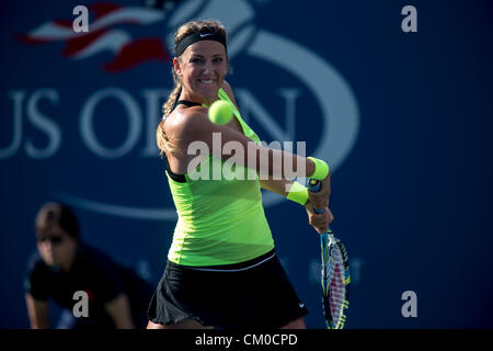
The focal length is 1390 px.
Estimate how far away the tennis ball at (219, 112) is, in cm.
441.0
